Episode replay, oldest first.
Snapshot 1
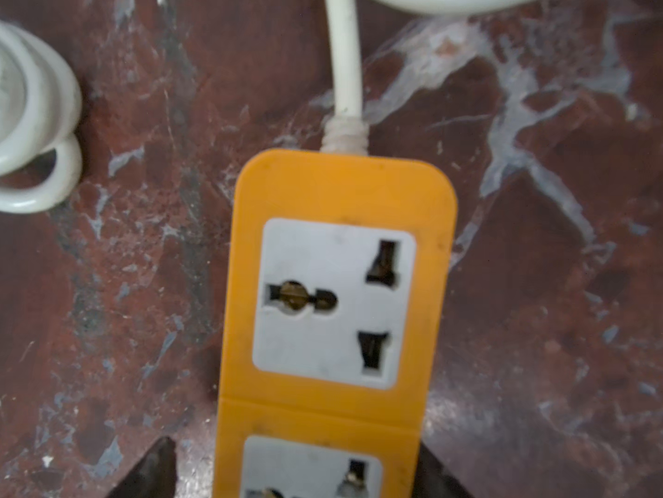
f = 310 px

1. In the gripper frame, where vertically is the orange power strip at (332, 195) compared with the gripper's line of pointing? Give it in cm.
7 centimetres up
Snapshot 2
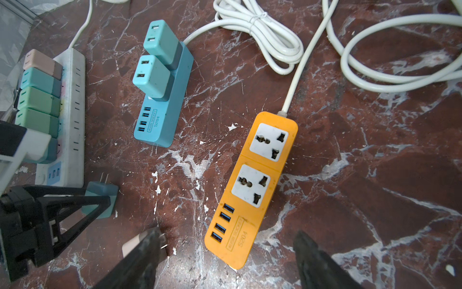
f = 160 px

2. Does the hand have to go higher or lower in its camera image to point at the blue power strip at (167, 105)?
Up
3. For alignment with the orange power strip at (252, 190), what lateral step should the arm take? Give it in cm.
3 centimetres right
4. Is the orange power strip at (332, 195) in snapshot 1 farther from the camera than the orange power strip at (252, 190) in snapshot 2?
No
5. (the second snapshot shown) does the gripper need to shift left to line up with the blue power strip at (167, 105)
Yes
